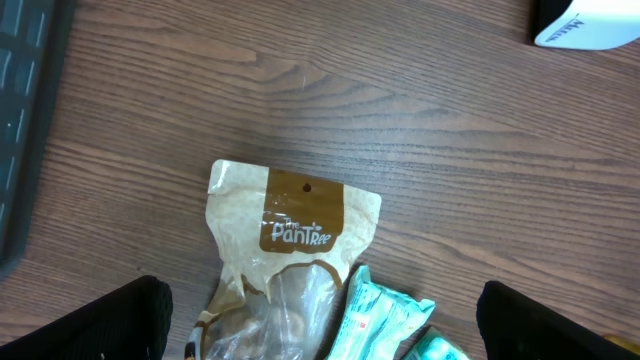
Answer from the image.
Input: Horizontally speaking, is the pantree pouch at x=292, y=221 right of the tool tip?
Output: no
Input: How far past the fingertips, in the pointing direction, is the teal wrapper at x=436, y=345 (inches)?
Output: 5.0 in
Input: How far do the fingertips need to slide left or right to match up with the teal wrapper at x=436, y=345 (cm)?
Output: right: 10.5 cm
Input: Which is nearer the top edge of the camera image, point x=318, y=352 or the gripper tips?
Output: the gripper tips
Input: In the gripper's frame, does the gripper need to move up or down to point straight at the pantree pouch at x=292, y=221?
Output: down
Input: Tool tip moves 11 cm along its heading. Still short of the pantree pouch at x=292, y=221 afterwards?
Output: yes
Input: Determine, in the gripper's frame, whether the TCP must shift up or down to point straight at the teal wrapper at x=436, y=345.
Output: down
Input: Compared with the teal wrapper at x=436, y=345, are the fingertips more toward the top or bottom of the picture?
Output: top
